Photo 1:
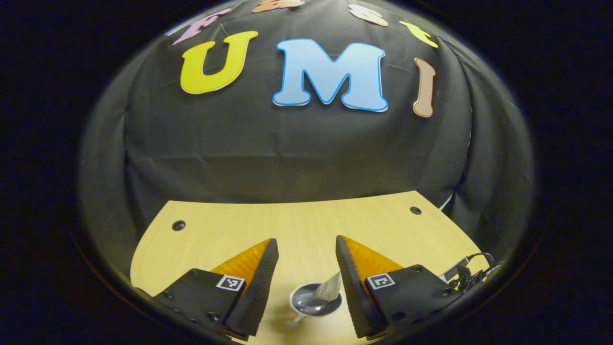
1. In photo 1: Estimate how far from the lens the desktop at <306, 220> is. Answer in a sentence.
From where the picture was taken, the desktop at <306, 220> is about 47.6 centimeters away.
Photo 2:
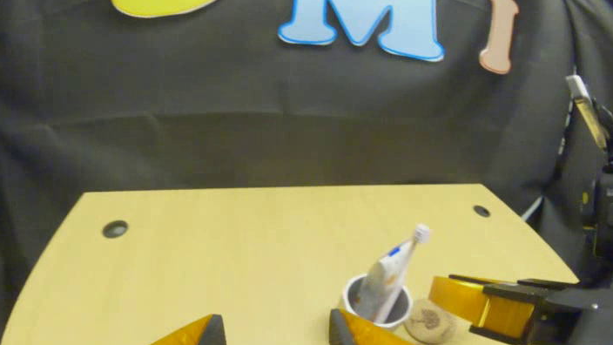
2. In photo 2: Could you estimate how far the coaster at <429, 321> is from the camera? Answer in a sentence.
From the lens, the coaster at <429, 321> is about 33.9 centimeters away.
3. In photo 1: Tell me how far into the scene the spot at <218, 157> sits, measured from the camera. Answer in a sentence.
In camera coordinates, the spot at <218, 157> has a depth of 49.7 centimeters.
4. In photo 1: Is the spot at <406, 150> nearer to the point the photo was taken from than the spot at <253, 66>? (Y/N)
N
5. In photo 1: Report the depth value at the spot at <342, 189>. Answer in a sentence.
The range from the camera to the spot at <342, 189> is 62.1 centimeters.
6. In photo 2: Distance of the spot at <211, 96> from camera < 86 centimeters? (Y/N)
Y
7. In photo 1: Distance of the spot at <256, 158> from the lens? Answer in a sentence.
From where the picture was taken, the spot at <256, 158> is about 51.9 centimeters away.
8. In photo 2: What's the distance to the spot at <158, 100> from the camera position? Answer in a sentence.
The depth at the spot at <158, 100> is 56.4 centimeters.
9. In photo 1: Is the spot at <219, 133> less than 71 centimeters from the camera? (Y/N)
Y
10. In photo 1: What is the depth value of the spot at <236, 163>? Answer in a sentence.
The camera sees the spot at <236, 163> at a depth of 51.8 centimeters.
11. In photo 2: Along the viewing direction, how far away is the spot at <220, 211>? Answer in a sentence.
The estimated depth of the spot at <220, 211> from the camera is 55.7 centimeters.
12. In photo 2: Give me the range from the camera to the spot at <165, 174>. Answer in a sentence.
The spot at <165, 174> sits 66.2 centimeters from the camera.
